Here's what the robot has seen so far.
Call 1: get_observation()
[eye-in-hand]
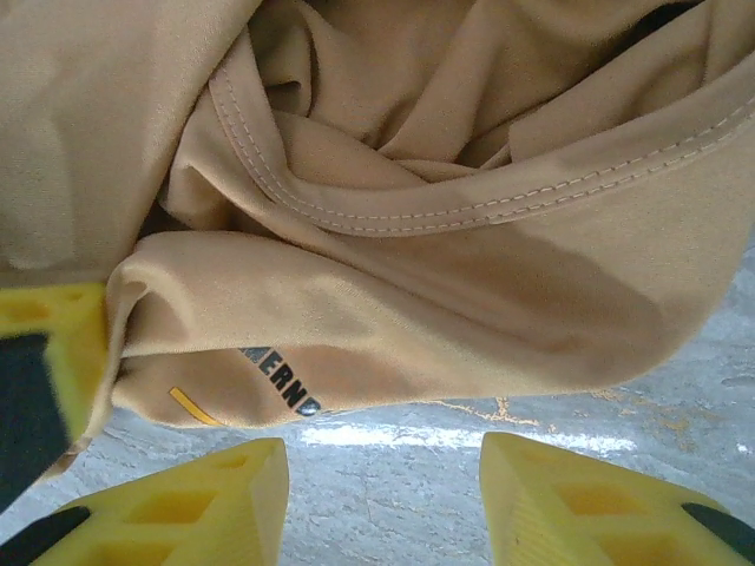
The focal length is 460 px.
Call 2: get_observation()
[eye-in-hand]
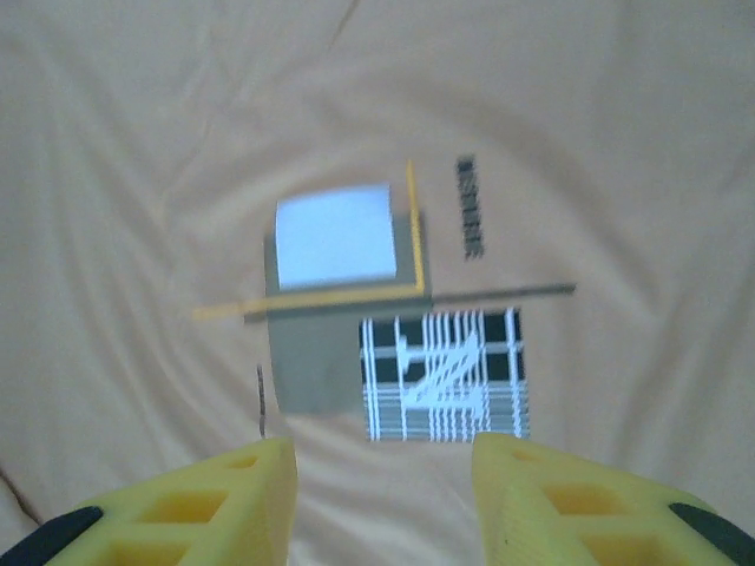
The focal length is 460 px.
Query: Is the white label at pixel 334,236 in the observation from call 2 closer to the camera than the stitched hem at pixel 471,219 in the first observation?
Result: no
